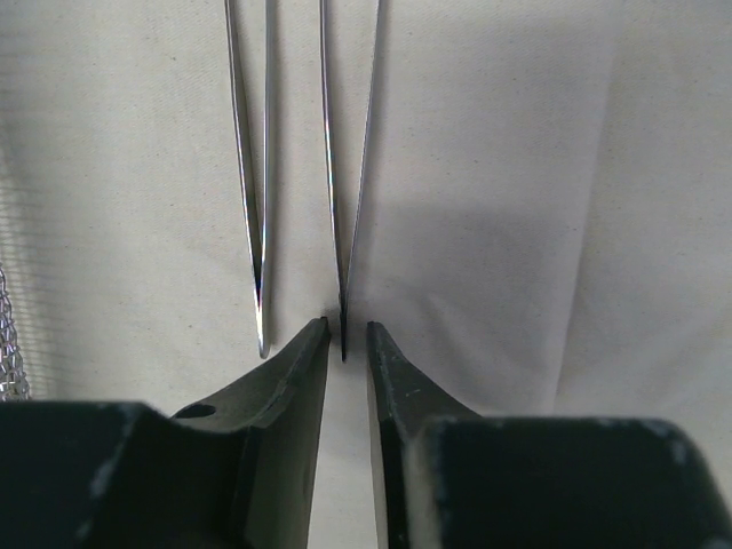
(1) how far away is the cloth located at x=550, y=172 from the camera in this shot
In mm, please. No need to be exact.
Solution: The cloth located at x=550, y=172 sits about 131 millimeters away.
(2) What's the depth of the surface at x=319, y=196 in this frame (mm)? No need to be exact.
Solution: I'd estimate 137 millimeters.
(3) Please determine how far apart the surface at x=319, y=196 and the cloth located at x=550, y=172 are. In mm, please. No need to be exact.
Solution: About 69 millimeters, straight-line.
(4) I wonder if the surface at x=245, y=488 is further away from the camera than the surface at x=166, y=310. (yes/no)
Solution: no
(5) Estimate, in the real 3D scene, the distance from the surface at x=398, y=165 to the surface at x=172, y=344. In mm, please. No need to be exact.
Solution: Best guess: 99 millimeters.
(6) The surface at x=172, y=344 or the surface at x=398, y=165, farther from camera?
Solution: That would be the surface at x=172, y=344.
